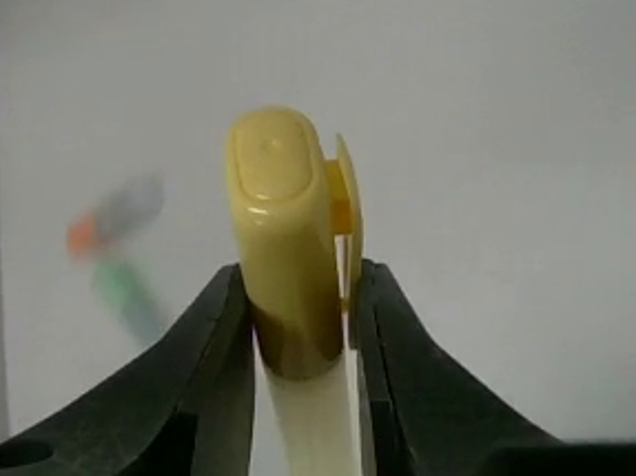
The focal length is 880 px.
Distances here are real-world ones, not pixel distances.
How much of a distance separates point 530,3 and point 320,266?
0.758ft

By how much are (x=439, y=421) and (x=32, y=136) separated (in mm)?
660

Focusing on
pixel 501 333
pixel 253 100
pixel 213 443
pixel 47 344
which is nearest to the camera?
pixel 213 443

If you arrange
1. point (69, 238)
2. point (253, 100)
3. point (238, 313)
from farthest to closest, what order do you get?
point (69, 238), point (253, 100), point (238, 313)

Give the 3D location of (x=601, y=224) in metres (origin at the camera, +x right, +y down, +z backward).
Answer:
(0.100, -0.005, -0.306)

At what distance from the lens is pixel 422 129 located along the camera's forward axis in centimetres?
36.8

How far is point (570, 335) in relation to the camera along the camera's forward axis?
1.051ft

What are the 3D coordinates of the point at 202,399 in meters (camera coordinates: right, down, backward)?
(-0.012, 0.016, -0.091)

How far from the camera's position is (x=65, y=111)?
641 mm

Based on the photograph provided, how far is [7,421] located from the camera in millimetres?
776

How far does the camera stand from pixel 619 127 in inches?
11.69

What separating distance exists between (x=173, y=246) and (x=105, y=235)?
0.300 feet

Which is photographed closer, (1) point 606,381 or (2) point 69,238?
(1) point 606,381

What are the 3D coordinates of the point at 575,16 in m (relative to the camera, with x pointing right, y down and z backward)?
(0.092, -0.079, -0.307)

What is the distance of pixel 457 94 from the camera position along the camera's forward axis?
351 millimetres

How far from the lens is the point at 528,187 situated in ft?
1.080

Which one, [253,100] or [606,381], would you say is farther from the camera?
[253,100]

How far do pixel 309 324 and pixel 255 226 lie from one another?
2.0cm

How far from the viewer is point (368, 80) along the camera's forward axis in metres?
0.391

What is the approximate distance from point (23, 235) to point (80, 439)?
26.46 inches

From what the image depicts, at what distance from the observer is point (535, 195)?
1.072 ft

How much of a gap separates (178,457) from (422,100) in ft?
1.001
